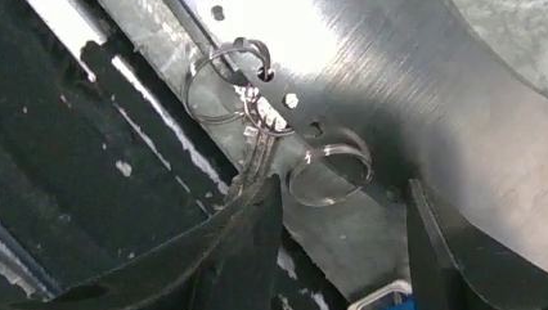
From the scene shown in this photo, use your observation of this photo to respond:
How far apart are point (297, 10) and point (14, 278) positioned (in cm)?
11.1

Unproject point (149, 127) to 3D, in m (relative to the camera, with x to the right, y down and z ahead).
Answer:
(-0.033, -0.008, 0.160)

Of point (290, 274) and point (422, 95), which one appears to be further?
point (290, 274)

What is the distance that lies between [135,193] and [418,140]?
80 millimetres

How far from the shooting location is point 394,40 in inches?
5.58

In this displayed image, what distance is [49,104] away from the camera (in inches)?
6.36

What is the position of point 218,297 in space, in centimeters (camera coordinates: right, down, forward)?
(-0.8, 2.1, 8.6)

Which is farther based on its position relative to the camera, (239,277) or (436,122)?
(436,122)

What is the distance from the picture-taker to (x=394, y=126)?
0.486 feet

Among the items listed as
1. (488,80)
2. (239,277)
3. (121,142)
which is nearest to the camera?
(239,277)

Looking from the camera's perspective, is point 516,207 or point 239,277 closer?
point 239,277

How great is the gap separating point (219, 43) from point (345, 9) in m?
0.03

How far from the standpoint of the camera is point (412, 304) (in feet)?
0.53

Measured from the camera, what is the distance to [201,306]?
0.08 metres

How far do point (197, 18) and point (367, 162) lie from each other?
59mm

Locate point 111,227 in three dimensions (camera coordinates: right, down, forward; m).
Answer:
(-0.045, 0.020, 0.170)

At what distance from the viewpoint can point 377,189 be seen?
0.15 meters

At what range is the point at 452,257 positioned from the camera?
8.5 cm

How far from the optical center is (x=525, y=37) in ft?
0.45

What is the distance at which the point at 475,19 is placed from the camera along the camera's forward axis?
137mm

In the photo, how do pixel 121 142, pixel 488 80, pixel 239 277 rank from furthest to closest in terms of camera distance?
pixel 121 142, pixel 488 80, pixel 239 277

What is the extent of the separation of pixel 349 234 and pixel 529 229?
0.05 meters

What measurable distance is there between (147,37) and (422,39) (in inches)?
2.86
